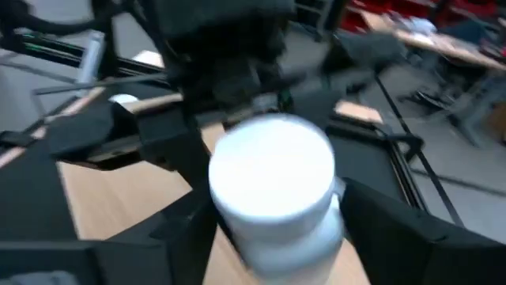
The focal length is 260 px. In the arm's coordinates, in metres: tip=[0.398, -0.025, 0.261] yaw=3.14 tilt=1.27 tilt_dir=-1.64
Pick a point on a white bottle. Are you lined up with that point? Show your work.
White bottle: pixel (273, 181)
Spot straight below the gripper: (278, 187)
Error right in the picture ≈ -0.010 m
Error up in the picture ≈ -0.019 m, after correcting for the viewing angle (in raw pixels, the point is above the landing spot)
Picture right, in the arm's axes = (cos(yaw), sin(yaw)) = (cos(3.14), sin(3.14)) = (-1.000, 0.002)
Picture up, in the arm's axes = (-sin(yaw), cos(yaw)) = (-0.002, -1.000)
Move = error right × picture right + error up × picture up = -0.010 × (-1.000, 0.002) + (-0.019) × (-0.002, -1.000) = (0.010, 0.019) m
New position = tip + move = (0.398, -0.025) + (0.010, 0.019) = (0.408, -0.006) m
Length of the move = √(0.010² + 0.019²) = 0.021 m
Lined up (within 0.02 m)? 0.021 ≥ 0.02, so no
